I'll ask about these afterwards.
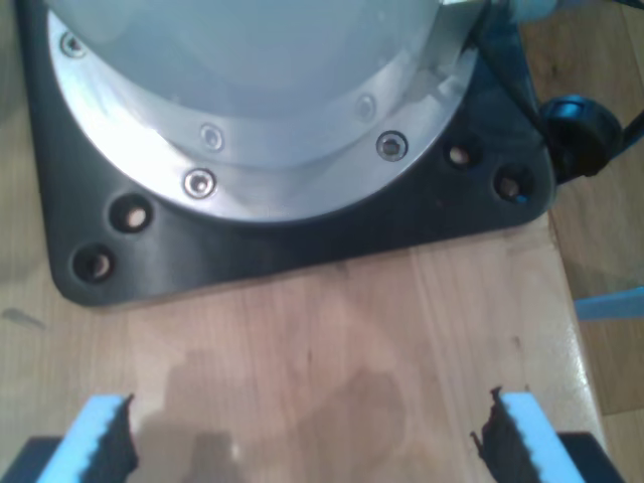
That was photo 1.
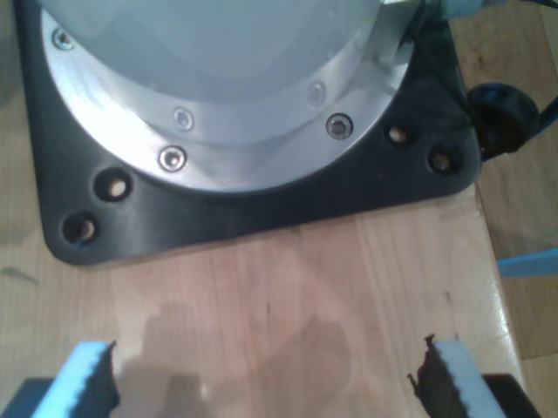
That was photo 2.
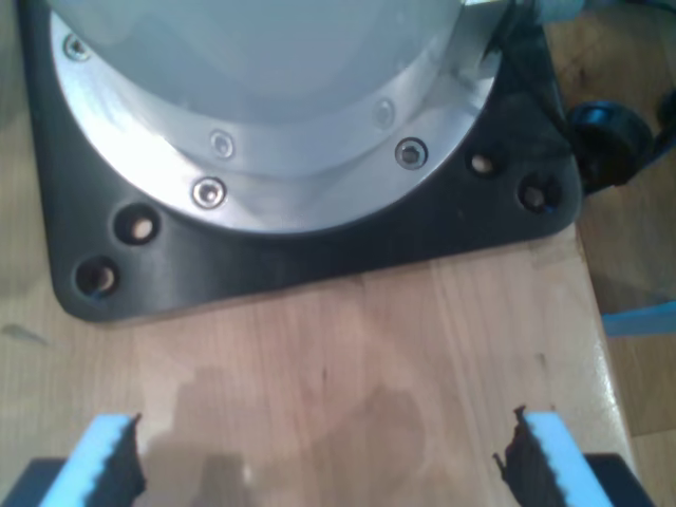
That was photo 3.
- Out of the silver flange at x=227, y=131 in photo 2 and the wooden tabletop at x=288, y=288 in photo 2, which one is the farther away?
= wooden tabletop
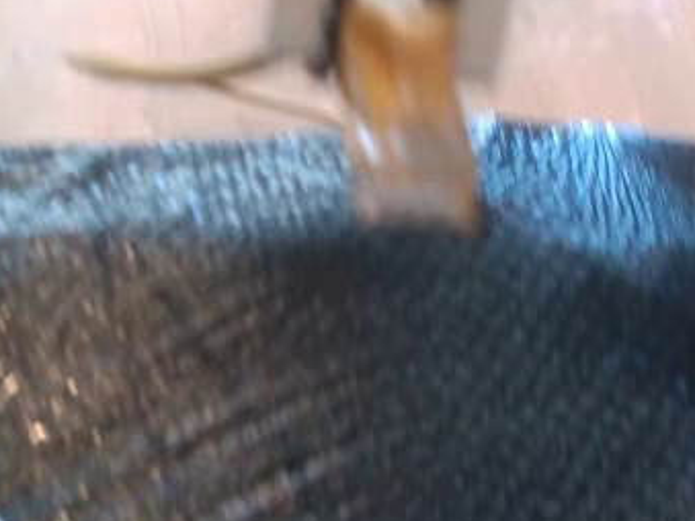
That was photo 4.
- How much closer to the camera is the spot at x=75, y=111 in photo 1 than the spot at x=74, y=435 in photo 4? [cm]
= 26.5
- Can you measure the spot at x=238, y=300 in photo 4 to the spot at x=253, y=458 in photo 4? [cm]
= 6.1
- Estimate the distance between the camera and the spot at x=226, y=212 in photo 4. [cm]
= 48.3
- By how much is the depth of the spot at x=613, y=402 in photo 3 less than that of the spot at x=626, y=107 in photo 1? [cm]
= 89.1
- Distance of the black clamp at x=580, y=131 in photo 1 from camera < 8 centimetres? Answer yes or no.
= no
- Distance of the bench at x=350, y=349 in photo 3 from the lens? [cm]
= 17.7
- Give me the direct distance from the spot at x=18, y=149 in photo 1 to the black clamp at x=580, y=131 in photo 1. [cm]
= 16.5
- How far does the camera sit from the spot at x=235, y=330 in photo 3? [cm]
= 17.8
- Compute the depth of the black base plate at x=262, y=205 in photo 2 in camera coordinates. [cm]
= 16.5
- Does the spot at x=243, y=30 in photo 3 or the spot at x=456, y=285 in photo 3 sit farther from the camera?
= spot at x=456, y=285 in photo 3
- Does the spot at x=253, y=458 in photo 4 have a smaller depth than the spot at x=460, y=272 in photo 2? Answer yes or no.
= no
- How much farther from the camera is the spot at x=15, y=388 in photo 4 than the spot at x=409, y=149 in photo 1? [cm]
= 27.6
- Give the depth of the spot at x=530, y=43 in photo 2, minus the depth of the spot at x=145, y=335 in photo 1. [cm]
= 90.1
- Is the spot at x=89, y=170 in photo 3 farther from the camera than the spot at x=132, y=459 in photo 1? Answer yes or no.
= yes
